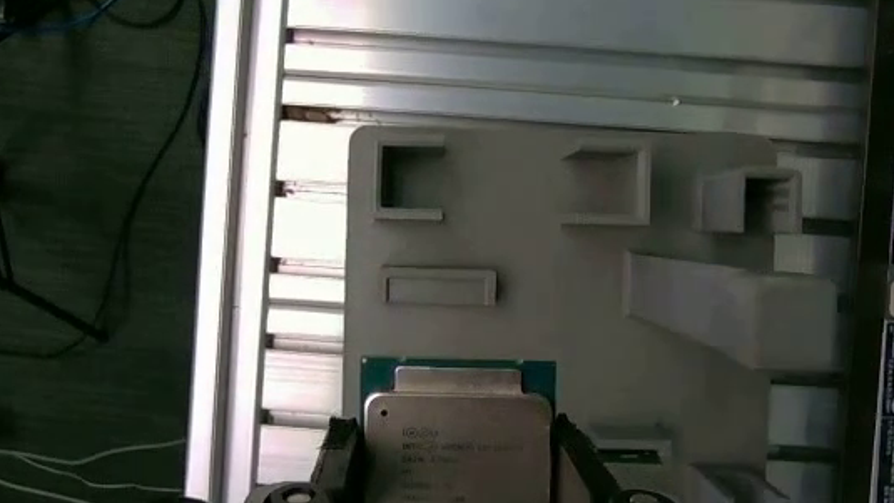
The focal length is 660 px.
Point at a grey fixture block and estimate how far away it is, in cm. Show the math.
Location: (771, 321)
Opposite edges: (724, 353), (735, 268)
Size in pixels = √((735 - 724)² + (353 - 268)²) = 86 px
Physical size ≈ 2.7 cm
Distance from the camera = focal length × physical size / size in pixels = 660 × 2.7 / 86 = 20.7 cm
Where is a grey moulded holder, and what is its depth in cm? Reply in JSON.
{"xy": [607, 169], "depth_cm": 33.3}
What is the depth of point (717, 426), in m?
0.336
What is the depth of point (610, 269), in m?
0.335
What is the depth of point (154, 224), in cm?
118.4
